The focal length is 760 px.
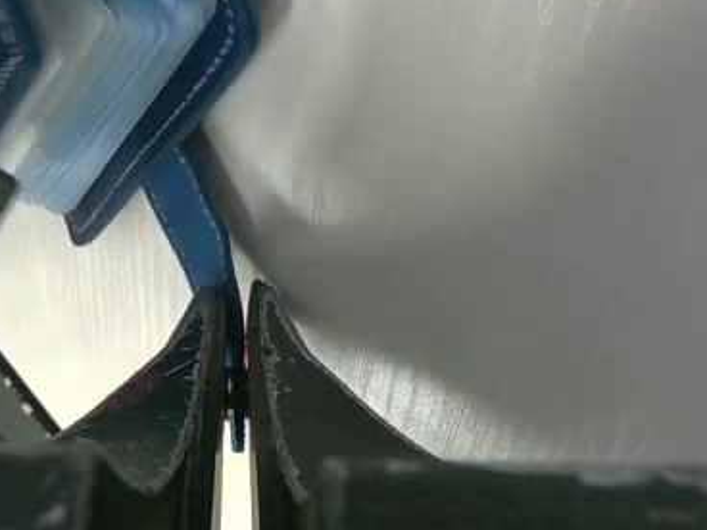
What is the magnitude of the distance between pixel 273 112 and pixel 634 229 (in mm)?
62

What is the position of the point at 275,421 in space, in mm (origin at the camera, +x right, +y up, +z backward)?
(-9, -17, -84)

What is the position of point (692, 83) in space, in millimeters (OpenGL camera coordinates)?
(34, 18, -79)

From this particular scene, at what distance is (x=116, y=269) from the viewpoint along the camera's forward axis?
204 millimetres

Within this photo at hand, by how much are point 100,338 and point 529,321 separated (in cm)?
16.4

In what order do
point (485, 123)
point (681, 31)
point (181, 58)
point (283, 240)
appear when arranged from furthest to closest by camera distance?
point (283, 240), point (181, 58), point (485, 123), point (681, 31)

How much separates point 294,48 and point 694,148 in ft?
0.199

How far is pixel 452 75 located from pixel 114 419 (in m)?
0.060

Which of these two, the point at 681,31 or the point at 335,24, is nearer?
the point at 681,31

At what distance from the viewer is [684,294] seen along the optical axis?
0.090 meters

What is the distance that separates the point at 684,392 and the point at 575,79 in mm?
40

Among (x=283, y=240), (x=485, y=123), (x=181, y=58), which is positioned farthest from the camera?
(x=283, y=240)

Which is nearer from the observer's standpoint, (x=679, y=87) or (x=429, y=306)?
(x=679, y=87)

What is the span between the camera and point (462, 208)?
4.22 inches

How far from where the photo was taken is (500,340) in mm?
113

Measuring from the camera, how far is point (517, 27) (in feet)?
0.293

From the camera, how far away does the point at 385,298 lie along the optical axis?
127 millimetres

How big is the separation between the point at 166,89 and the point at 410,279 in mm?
53

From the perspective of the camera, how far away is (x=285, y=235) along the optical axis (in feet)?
0.458

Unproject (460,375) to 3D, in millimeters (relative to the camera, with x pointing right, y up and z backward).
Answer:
(16, -17, -122)

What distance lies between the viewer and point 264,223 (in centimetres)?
14.3

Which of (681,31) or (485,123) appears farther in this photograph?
(485,123)

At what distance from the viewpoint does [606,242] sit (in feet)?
0.309
